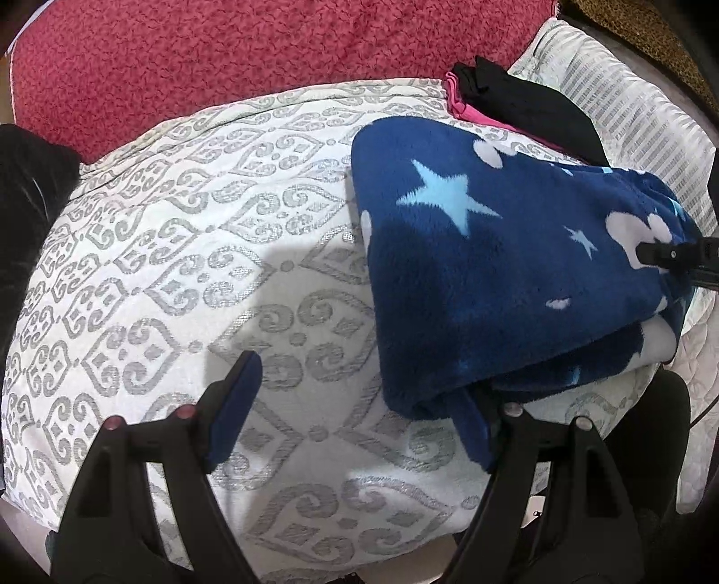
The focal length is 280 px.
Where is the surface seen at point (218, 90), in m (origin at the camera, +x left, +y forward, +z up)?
(0.232, 0.347, 0.351)

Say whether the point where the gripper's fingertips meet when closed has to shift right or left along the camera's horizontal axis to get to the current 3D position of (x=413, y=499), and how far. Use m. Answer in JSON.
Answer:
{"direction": "right", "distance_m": 0.036}

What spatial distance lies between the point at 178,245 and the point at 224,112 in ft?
0.921

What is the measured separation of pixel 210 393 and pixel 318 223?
0.569 ft

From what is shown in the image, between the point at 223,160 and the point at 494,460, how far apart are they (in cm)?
40.9

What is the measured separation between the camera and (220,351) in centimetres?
17.1

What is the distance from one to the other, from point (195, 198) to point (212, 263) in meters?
0.114

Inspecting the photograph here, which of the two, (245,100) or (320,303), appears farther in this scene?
(245,100)

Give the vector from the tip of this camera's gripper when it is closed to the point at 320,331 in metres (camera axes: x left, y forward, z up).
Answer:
(0.019, 0.047, 0.008)

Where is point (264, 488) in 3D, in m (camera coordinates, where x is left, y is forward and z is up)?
(0.051, 0.126, -0.118)

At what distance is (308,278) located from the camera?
0.197 meters

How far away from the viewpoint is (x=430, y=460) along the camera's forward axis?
0.430 feet

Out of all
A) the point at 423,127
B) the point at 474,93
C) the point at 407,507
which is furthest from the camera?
the point at 474,93

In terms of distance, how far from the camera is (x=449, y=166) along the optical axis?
0.151 meters

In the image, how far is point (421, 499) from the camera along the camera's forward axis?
12.0 centimetres

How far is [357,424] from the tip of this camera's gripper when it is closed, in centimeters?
4.6

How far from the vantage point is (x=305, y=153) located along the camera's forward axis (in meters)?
0.314

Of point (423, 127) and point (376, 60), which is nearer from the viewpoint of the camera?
point (423, 127)

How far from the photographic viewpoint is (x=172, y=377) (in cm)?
16.0

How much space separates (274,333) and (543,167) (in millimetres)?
255

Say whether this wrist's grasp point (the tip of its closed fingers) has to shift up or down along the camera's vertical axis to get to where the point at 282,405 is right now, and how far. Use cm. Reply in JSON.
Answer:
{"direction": "down", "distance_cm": 3.5}

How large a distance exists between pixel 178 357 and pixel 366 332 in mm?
137

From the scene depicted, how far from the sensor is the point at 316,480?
0.426 ft

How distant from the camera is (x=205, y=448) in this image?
6.0 cm

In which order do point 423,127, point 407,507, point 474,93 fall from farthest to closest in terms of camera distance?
1. point 474,93
2. point 423,127
3. point 407,507

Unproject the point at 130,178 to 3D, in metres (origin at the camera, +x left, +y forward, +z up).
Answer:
(0.382, 0.335, 0.194)

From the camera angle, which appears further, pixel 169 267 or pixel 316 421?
pixel 169 267
